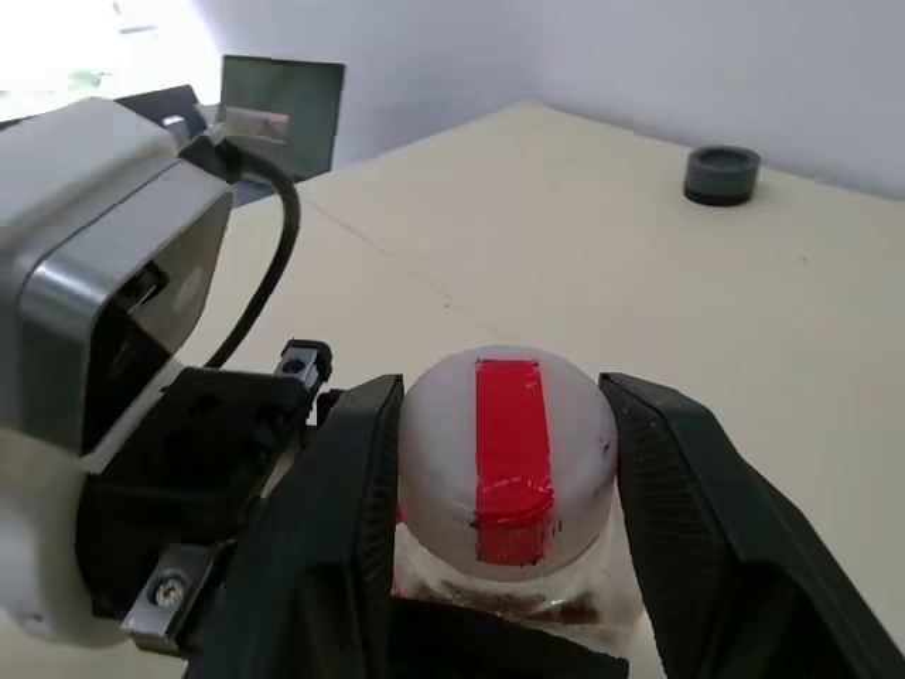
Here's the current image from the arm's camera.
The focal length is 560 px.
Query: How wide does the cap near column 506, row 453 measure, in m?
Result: 0.034m
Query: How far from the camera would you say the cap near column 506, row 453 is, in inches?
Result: 3.3in
